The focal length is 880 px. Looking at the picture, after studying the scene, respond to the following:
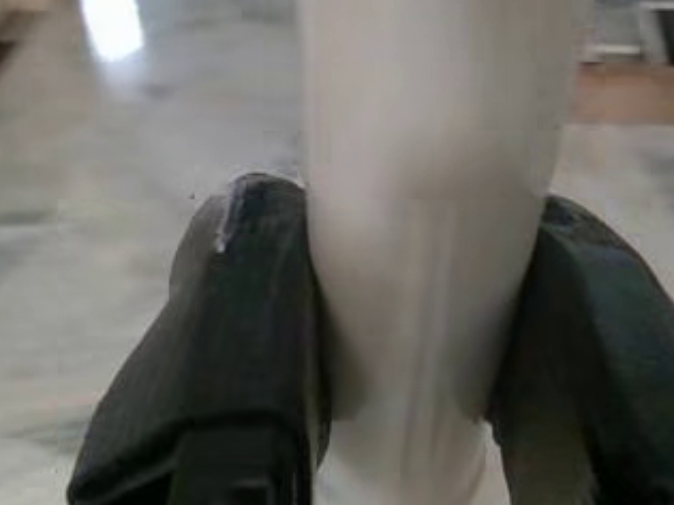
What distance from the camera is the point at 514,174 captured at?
70 mm

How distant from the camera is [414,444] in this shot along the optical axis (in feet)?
0.32

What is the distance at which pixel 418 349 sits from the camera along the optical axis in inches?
3.26

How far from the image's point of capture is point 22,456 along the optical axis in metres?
0.99

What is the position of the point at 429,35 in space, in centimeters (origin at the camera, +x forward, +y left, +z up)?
(6.0, -0.6, 1.5)

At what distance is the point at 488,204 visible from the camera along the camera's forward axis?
71 millimetres

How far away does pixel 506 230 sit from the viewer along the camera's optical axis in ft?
0.24

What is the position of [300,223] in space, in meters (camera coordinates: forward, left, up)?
(0.082, 0.003, 0.003)

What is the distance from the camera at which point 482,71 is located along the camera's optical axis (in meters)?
0.06

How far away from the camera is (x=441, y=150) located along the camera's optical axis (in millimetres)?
66

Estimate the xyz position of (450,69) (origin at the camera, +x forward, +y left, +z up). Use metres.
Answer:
(0.061, -0.008, 0.013)

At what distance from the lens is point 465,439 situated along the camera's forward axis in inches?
3.92
